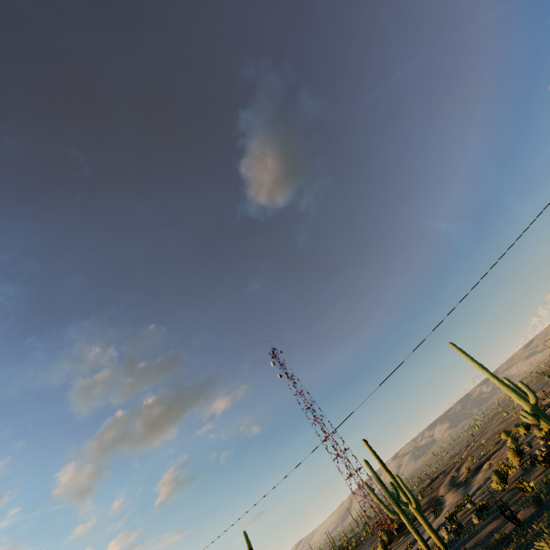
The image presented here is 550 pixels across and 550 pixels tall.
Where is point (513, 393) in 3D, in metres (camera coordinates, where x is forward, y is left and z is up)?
(20.78, -18.02, -8.93)

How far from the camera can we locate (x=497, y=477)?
29.1 meters

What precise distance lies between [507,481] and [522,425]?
35508 mm

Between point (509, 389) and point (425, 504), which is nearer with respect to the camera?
point (509, 389)

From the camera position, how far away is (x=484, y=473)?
5034 centimetres

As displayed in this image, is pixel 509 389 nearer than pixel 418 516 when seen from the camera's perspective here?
Yes

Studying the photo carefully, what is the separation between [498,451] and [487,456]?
6.71m

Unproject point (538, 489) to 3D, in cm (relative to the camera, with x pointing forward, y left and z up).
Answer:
(2088, -1999, -1628)

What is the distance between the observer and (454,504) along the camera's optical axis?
44.0 meters

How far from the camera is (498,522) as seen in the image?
21.1 m

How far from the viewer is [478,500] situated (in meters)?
32.7

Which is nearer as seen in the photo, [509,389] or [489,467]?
[509,389]

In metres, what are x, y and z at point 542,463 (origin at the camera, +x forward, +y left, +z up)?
(25.06, -24.40, -17.19)

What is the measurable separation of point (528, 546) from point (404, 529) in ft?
210

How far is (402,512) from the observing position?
2258 centimetres

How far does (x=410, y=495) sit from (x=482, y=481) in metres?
31.7

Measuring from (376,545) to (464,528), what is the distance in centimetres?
6394

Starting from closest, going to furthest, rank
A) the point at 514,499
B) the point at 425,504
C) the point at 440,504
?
the point at 514,499 → the point at 440,504 → the point at 425,504

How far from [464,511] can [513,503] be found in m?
13.8

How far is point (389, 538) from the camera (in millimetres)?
55375

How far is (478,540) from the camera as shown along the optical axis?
21.3m

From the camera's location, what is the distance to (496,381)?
70.9 feet

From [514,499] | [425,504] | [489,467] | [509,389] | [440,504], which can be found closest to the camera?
[509,389]
